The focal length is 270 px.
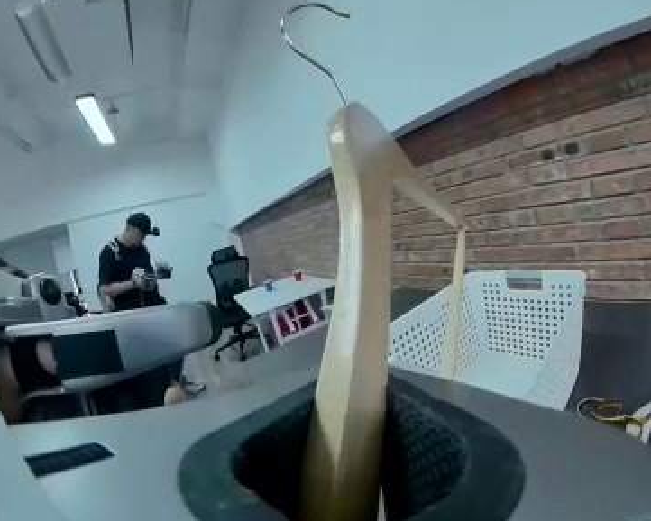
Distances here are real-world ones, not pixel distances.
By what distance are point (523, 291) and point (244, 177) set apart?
2.720 m

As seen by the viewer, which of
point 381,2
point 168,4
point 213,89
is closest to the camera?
point 381,2

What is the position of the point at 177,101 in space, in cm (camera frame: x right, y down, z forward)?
(-196.1, -198.4, 299.2)

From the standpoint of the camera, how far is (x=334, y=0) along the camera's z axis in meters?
0.911

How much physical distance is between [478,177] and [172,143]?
14.411 feet

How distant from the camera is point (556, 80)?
0.485 m

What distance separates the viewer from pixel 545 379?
0.802 ft

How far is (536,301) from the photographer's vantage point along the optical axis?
17.87 inches

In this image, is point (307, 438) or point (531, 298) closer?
point (307, 438)

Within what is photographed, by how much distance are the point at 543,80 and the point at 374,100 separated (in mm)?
605

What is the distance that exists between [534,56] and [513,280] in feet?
1.772

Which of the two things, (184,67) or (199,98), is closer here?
(184,67)

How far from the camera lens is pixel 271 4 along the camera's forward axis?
1367 mm

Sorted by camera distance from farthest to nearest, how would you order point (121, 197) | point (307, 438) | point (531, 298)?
point (121, 197), point (531, 298), point (307, 438)

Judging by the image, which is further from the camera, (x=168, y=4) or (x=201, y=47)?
(x=201, y=47)

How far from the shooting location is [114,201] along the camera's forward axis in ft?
11.415

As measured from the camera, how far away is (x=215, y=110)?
10.655ft

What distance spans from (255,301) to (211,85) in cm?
272.5

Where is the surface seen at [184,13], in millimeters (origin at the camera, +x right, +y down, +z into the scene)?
(-1238, -1990, 1626)

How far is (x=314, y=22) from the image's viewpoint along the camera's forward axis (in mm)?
1079

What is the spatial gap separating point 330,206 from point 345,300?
163.9cm

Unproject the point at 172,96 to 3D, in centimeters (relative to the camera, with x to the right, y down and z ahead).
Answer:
(-195.3, -196.7, 283.3)

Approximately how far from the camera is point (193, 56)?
7.335ft
